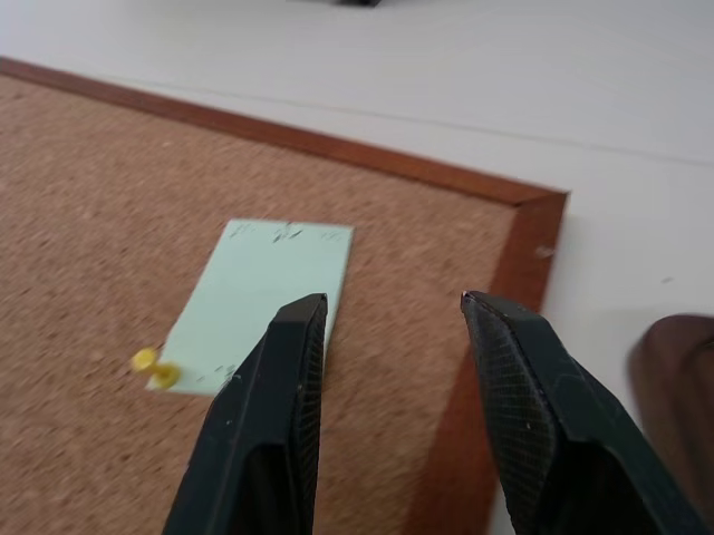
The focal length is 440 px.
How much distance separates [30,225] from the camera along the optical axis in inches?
6.90

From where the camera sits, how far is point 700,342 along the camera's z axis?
5.32 inches

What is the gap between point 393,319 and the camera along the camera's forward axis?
141mm

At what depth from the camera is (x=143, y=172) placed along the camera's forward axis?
201 millimetres

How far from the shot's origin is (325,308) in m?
0.099

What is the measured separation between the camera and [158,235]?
16.9 cm

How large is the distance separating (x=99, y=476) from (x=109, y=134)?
180mm

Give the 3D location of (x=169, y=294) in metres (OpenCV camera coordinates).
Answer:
(-0.062, 0.009, 0.149)

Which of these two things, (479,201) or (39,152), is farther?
(39,152)

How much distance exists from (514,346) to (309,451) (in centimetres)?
3.8

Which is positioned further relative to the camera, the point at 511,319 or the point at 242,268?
the point at 242,268

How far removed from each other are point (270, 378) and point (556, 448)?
0.138ft

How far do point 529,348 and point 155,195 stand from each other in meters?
0.168

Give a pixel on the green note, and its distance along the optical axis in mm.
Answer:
(262,301), 146 mm

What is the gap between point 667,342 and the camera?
135 millimetres

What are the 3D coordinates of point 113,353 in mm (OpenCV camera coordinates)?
(-72, 26, 132)

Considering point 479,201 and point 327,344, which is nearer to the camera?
point 327,344

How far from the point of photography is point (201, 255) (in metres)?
0.162
